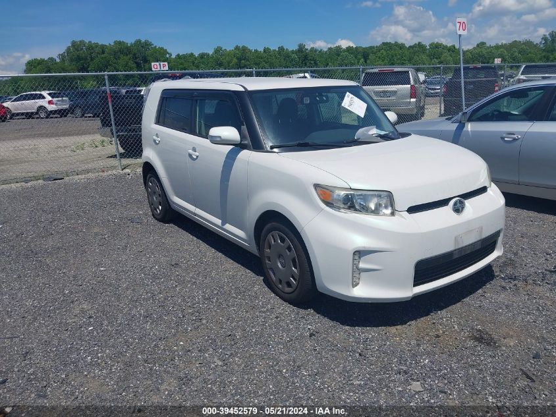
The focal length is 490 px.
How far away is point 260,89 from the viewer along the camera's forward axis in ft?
15.1

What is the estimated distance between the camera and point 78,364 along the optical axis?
341 centimetres

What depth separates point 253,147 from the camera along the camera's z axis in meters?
4.27

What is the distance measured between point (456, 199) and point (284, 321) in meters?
1.61

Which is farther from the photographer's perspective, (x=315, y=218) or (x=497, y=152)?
(x=497, y=152)

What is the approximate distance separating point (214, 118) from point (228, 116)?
0.28 m

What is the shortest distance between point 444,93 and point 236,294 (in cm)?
1229

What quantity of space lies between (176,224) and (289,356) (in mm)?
3457

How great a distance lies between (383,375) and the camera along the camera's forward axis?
3.13 metres

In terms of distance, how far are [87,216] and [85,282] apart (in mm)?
2602

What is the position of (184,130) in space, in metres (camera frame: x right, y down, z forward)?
(-1.03, -0.86, 5.36)

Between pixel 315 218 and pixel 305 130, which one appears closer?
pixel 315 218

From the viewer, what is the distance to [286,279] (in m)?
4.00

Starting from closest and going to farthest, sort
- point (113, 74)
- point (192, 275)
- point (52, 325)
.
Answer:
point (52, 325)
point (192, 275)
point (113, 74)

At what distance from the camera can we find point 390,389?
2.99 metres

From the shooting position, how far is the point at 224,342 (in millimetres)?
3584

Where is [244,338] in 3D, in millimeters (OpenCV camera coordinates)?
(-252, 966, 3629)

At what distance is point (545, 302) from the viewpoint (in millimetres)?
3951

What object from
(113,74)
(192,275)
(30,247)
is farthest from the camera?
(113,74)

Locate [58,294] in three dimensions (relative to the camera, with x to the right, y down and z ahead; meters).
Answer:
(-2.05, 0.81, 4.56)

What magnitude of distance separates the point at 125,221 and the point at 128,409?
13.6ft

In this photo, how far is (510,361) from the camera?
10.5ft

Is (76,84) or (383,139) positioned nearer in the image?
(383,139)
